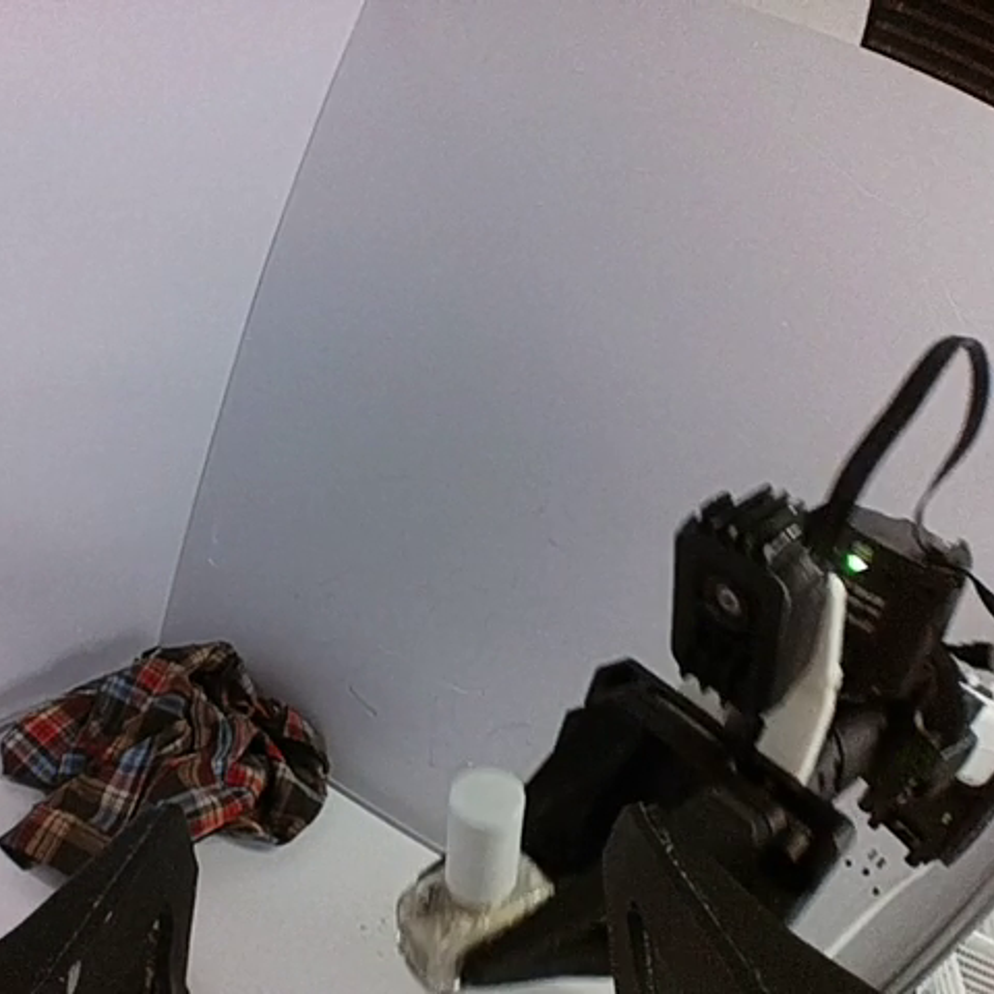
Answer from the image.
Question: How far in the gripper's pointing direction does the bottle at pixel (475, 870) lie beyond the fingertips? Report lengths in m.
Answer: About 0.024 m.

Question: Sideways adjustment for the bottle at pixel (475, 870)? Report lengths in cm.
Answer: From here, 1.4 cm to the right.

